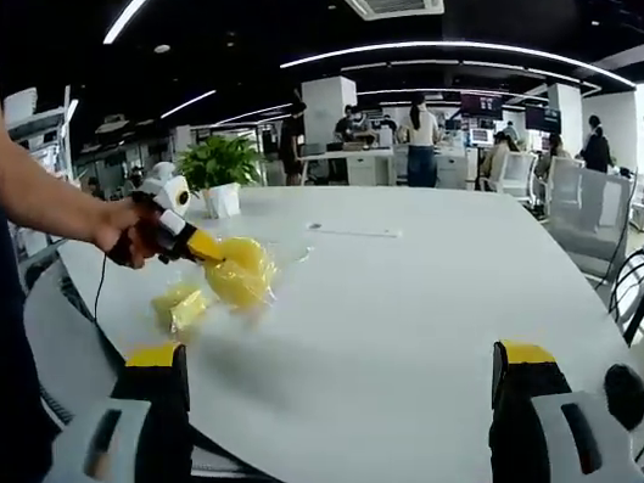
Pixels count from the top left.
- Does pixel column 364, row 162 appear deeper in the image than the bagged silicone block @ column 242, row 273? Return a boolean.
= True
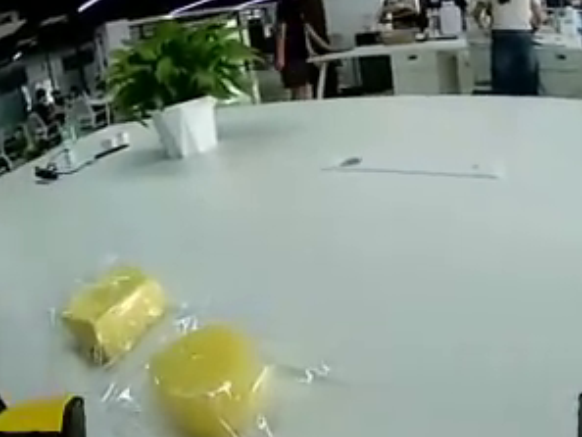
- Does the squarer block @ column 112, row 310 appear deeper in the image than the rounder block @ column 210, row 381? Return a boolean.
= True
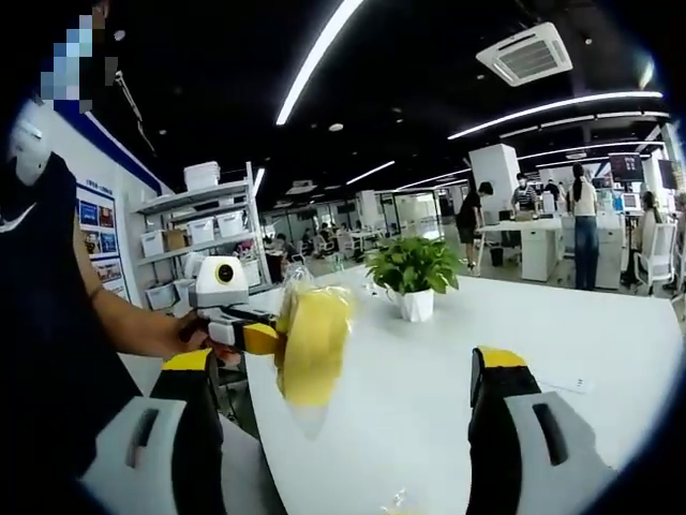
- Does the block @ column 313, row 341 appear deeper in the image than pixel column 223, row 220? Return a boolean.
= False
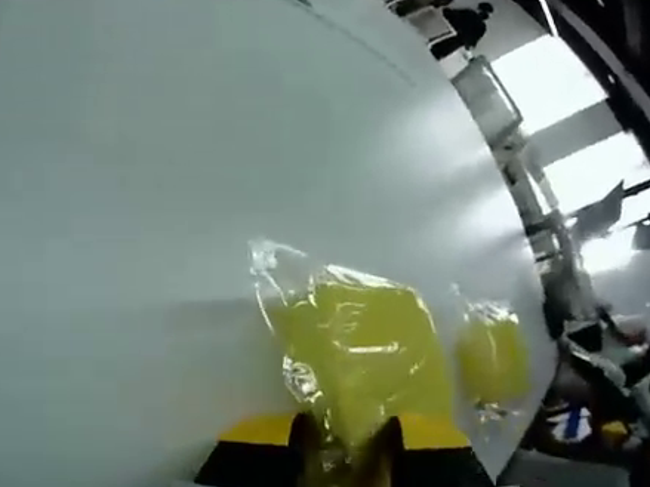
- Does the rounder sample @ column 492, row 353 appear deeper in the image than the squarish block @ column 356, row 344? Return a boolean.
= True
